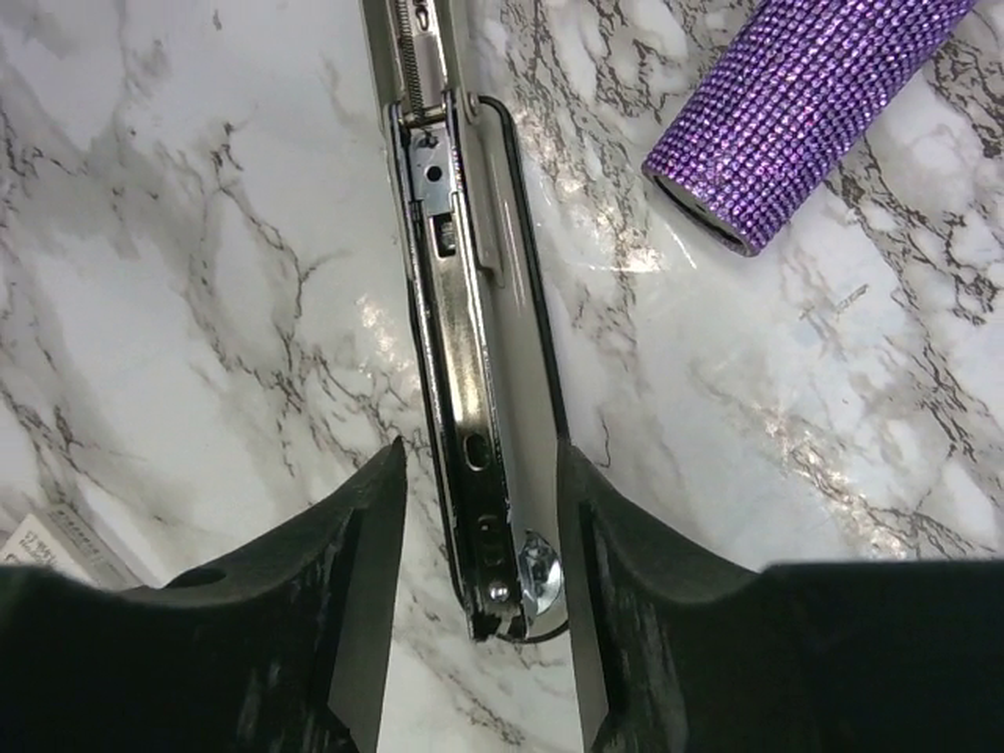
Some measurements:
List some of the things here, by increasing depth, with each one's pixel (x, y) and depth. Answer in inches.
1. purple rhinestone cylinder: [802, 80]; 5.1 in
2. small white box: [57, 538]; 8.2 in

